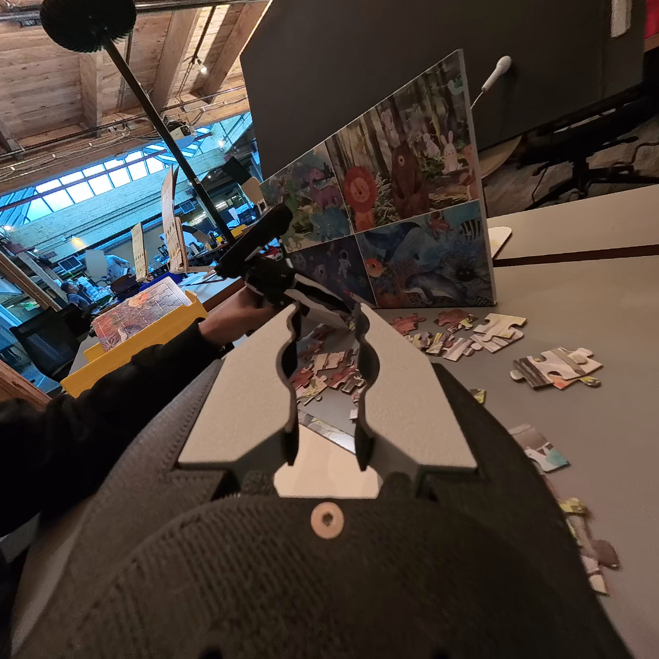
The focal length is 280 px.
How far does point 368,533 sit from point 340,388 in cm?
25.0

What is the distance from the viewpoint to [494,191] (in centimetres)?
270.5

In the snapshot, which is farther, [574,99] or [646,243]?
[646,243]

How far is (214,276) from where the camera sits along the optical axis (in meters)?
1.317

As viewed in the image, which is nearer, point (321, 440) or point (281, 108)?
point (321, 440)

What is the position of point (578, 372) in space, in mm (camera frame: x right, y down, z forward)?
(175, 30, 193)

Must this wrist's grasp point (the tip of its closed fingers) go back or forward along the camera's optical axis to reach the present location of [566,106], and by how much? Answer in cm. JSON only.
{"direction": "forward", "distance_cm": 6.1}

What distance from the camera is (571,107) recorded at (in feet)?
0.695

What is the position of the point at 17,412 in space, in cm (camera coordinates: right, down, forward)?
(-37.1, 9.9, 32.9)

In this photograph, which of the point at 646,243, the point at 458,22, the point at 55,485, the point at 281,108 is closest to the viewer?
the point at 458,22

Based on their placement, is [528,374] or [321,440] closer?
[528,374]

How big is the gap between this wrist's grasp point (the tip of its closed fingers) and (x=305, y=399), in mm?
184

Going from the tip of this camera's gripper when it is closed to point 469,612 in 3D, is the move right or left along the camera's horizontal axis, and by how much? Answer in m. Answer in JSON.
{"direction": "right", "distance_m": 0.020}

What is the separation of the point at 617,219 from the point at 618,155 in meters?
2.782

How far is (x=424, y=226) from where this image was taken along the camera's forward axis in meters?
0.297

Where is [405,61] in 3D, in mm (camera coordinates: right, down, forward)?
(77, -270, 279)

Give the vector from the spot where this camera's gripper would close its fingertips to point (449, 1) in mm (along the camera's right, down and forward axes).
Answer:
(104, -271, 89)

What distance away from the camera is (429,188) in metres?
0.273

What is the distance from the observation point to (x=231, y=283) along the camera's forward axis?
94.1 centimetres

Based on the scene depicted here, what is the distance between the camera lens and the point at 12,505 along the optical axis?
307 millimetres

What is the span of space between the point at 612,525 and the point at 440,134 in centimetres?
29.0

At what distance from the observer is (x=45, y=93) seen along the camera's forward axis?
369.9cm

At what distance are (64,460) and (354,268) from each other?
1.418 feet

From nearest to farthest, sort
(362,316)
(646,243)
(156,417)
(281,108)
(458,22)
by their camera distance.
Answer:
(156,417)
(362,316)
(458,22)
(646,243)
(281,108)

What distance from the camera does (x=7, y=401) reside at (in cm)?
33.9

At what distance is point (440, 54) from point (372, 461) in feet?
1.164

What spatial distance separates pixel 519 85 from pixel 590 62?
0.141 feet
